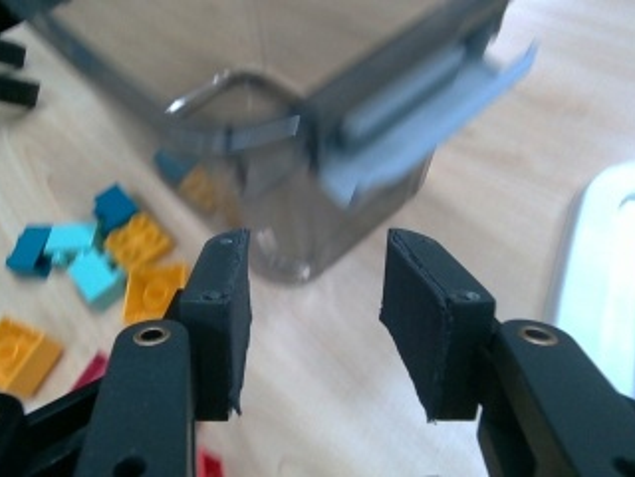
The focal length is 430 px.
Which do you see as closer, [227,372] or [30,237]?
[227,372]

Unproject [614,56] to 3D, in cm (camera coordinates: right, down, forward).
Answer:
(21.3, -13.1, 32.6)

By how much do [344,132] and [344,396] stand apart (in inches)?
4.89

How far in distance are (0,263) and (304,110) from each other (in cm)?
25.2

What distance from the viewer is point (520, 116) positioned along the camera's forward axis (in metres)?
0.300

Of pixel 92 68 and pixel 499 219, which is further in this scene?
pixel 499 219

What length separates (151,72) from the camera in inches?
12.50

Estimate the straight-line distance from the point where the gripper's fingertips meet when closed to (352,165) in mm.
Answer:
50

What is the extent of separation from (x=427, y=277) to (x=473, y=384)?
0.063 feet

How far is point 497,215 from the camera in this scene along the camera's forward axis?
0.255m

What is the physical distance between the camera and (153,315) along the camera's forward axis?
214 millimetres

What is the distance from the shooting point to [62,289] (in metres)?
0.250

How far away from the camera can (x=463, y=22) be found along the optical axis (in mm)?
153

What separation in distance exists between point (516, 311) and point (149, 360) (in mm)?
204

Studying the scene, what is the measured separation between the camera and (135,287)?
0.222 m

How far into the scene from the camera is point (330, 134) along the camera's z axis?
14.0cm

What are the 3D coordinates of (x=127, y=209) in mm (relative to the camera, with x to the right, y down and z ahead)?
(-119, -18, 261)

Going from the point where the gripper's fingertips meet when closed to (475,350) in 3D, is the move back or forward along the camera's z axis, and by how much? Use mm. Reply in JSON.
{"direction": "back", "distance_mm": 40}

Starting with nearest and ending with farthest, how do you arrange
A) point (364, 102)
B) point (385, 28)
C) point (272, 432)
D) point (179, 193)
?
1. point (364, 102)
2. point (272, 432)
3. point (385, 28)
4. point (179, 193)

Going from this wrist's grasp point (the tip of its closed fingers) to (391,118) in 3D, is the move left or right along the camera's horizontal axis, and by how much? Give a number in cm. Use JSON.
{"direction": "right", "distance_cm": 2.6}

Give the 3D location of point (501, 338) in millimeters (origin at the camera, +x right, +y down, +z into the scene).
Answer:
(28, 15, 68)

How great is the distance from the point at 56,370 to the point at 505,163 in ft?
0.943

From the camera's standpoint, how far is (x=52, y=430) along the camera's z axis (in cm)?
5.8

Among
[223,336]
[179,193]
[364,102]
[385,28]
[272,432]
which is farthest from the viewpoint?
[179,193]

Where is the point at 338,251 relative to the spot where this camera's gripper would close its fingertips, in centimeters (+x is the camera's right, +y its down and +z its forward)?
(1.1, 0.1, 12.6)

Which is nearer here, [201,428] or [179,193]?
[201,428]

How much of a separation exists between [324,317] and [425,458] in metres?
0.078
